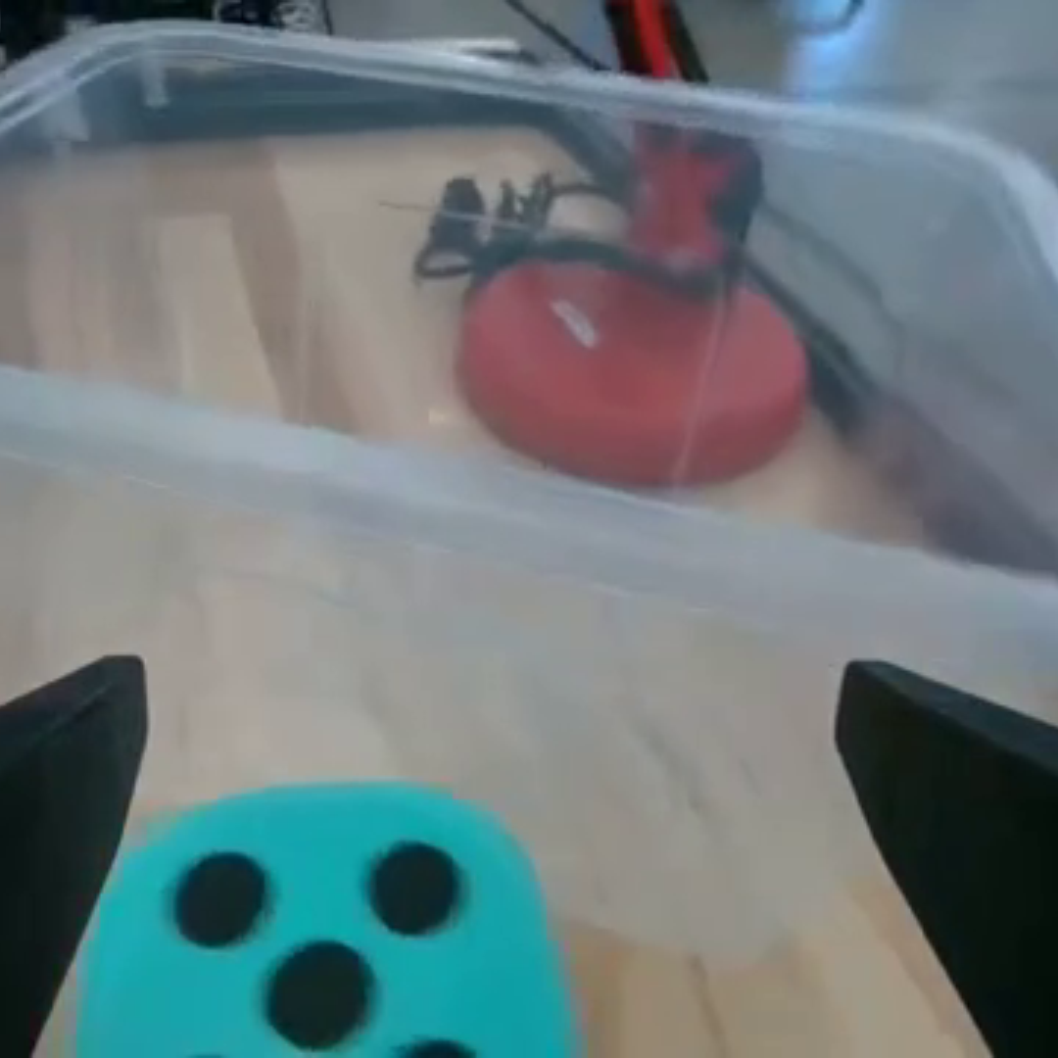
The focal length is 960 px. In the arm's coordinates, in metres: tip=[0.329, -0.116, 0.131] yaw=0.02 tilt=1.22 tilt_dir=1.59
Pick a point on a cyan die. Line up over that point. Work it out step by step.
Cyan die: pixel (318, 930)
Where the gripper would land: (462, 958)
Offset right in the image ≈ -0.023 m
Offset up in the image ≈ 0.004 m
Image right, in the arm's axes = (cos(yaw), sin(yaw)) = (cos(0.02), sin(0.02)) = (1.000, 0.020)
Image up, in the arm's axes = (-sin(yaw), cos(yaw)) = (-0.020, 1.000)
Move = offset right * image right + offset up * image up = -0.023 * (1.000, 0.020) + 0.004 * (-0.020, 1.000) = (-0.023, 0.004) m
Goal = tip + move = (0.329, -0.116) + (-0.023, 0.004) = (0.306, -0.112) m
Distance to move = sqrt((-0.023)^2 + 0.004^2) = 0.023 m
Lined up already (within 0.02 m)? 0.023 >= 0.02, so no
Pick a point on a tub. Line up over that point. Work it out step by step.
Tub: pixel (439, 501)
Where the gripper would land: (462, 958)
Offset right in the image ≈ -0.006 m
Offset up in the image ≈ 0.032 m
Image right, in the arm's axes = (cos(yaw), sin(yaw)) = (cos(0.02), sin(0.02)) = (1.000, 0.020)
Image up, in the arm's axes = (-sin(yaw), cos(yaw)) = (-0.020, 1.000)
Move = offset right * image right + offset up * image up = -0.006 * (1.000, 0.020) + 0.032 * (-0.020, 1.000) = (-0.007, 0.032) m
Goal = tip + move = (0.329, -0.116) + (-0.007, 0.032) = (0.322, -0.084) m
Distance to move = sqrt((-0.007)^2 + 0.032^2) = 0.033 m
Lined up already (within 0.02 m)? 0.033 >= 0.02, so no
